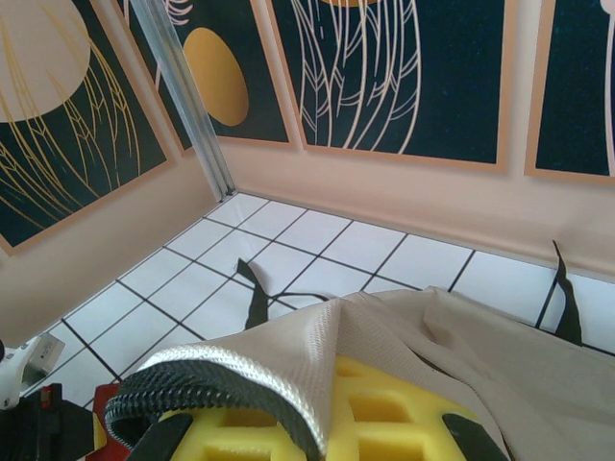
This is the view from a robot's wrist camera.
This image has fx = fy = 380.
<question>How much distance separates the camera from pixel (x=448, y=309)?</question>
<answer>42 centimeters</answer>
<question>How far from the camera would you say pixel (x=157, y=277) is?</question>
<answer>64 centimeters</answer>
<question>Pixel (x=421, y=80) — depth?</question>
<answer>46 centimeters</answer>
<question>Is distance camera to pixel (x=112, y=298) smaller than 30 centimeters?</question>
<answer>Nope</answer>
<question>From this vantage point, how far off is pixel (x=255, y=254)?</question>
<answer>62 centimeters</answer>
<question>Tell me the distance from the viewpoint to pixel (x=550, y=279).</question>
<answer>44 centimeters</answer>
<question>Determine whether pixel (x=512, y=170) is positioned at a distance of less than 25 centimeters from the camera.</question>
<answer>Nope</answer>
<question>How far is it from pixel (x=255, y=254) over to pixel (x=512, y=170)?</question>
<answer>39 centimeters</answer>
